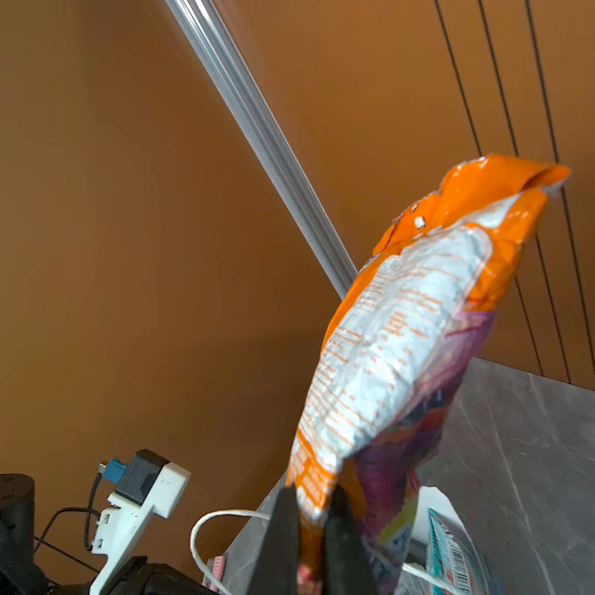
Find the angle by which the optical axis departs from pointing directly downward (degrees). 64
